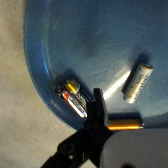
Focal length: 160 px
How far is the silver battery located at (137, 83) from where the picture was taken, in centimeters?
17.8 centimeters

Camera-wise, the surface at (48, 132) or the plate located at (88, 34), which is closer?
the plate located at (88, 34)

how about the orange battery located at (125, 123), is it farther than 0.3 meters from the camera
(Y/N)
N

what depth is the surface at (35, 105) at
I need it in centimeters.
22.1 centimeters

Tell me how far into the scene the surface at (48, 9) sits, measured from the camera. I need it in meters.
0.147 meters

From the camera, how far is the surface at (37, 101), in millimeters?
217 millimeters

